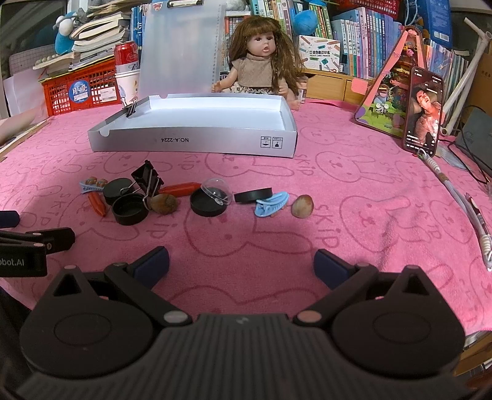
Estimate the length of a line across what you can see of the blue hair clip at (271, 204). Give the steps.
Actual span ≈ 3.2 cm
Edge pixels: (254, 210), (288, 199)
Apparent span = √((288 - 254)² + (210 - 199)²) = 36 px
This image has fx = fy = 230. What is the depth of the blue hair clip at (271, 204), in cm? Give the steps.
Distance from the camera = focal length · actual span / apparent span = 230 · 3.2 / 36 = 20.4 cm
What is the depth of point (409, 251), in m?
0.158
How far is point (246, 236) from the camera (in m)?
0.177
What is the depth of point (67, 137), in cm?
36.8
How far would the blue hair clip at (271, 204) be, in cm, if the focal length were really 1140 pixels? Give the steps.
Distance from the camera = focal length · actual span / apparent span = 1140 · 3.2 / 36 = 101.3 cm
